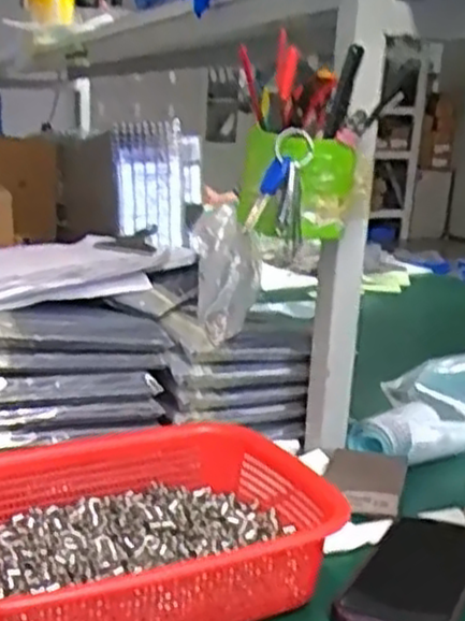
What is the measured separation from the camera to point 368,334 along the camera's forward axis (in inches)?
60.68

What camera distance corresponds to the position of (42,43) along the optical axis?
6.791ft

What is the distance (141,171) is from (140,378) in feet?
4.08

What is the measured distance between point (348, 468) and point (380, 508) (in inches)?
2.60

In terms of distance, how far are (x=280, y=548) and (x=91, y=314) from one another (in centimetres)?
34.8

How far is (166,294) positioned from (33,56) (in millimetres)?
1482

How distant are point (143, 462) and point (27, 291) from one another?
0.640 feet

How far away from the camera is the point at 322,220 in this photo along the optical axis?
0.69 meters

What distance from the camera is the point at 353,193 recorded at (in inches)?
27.92

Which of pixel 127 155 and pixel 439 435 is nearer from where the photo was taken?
pixel 439 435

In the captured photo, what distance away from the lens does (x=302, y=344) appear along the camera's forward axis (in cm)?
81.1

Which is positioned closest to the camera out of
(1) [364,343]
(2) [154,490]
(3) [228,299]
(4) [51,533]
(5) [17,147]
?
(4) [51,533]

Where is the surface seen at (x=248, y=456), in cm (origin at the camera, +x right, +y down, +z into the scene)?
(1.4, 12.1, 66.3)

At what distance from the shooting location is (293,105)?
0.68 meters

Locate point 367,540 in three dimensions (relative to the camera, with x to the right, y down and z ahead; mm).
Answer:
(110, 187, 644)

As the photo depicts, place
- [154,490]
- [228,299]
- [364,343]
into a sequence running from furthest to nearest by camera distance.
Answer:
[364,343], [228,299], [154,490]

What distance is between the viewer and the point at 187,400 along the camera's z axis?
2.451ft

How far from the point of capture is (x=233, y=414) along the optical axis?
2.554ft

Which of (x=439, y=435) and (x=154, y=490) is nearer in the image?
(x=154, y=490)

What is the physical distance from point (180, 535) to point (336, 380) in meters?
0.25

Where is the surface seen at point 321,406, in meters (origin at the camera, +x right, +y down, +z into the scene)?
(0.087, 0.094, 0.780)

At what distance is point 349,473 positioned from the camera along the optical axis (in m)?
0.73

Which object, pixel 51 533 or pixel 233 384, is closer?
pixel 51 533
